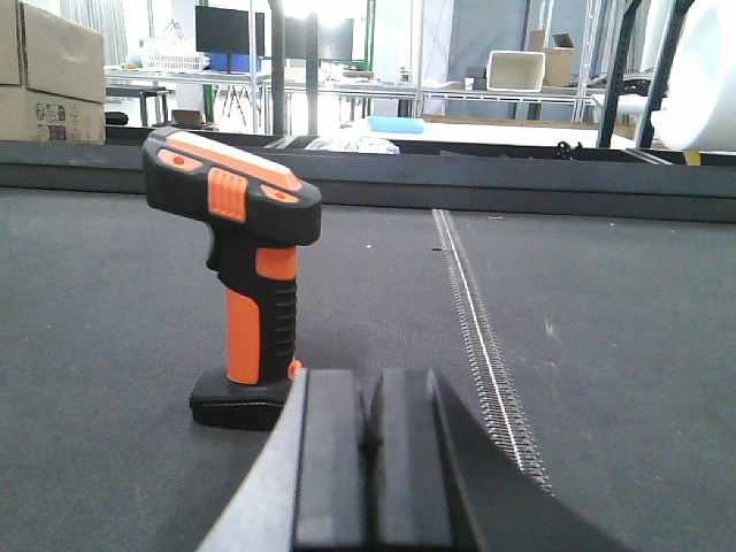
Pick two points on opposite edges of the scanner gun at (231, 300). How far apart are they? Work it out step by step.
Real size ≈ 17.8 cm
Edge pixels: (231, 147), (231, 427)
Size in the image = 427 − 147 = 280 px
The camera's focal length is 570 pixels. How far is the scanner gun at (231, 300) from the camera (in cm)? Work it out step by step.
Distance from the camera = focal length × real size / size in the image = 570 × 17.8 / 280 = 36.2 cm
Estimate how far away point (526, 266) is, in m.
0.69
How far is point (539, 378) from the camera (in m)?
0.45
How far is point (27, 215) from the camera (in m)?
0.81
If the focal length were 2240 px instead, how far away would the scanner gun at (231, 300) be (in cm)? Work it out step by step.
Distance from the camera = focal length × real size / size in the image = 2240 × 17.8 / 280 = 142.4 cm
